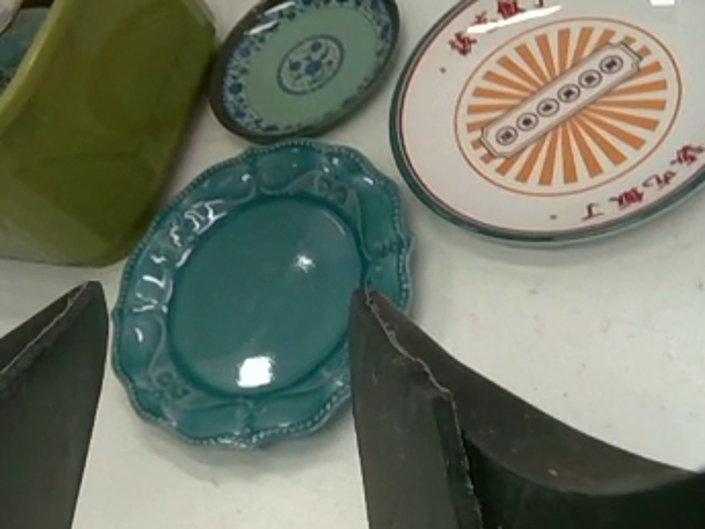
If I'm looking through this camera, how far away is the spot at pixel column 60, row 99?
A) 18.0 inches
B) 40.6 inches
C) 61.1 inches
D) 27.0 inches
A
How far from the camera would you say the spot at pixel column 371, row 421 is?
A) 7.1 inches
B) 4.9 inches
B
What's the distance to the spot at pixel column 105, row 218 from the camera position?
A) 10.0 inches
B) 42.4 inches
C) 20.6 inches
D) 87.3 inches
C
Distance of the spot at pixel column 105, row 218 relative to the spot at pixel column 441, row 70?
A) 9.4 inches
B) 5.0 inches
A
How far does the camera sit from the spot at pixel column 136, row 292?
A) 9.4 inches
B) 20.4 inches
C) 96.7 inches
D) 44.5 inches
B
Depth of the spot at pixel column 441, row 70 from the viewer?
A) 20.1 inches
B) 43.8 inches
A
